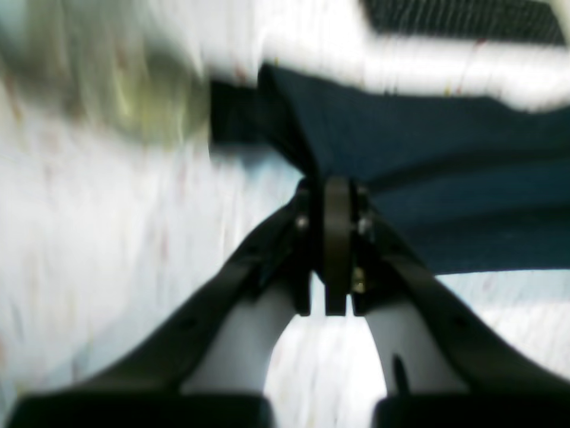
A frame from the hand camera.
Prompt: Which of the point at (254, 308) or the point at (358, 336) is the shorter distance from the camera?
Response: The point at (254, 308) is in front.

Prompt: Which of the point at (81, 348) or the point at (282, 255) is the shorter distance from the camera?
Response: The point at (282, 255) is in front.

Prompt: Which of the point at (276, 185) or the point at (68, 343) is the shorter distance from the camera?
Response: The point at (68, 343) is in front.

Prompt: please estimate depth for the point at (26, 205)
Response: It's 27 centimetres away.

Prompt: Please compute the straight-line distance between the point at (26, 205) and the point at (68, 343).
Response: 11 centimetres or so.

